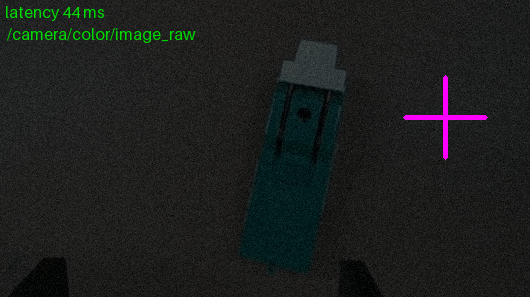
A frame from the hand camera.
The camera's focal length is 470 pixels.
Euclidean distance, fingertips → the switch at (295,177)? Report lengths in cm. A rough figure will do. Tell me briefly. About 13 centimetres from the switch at (295,177).
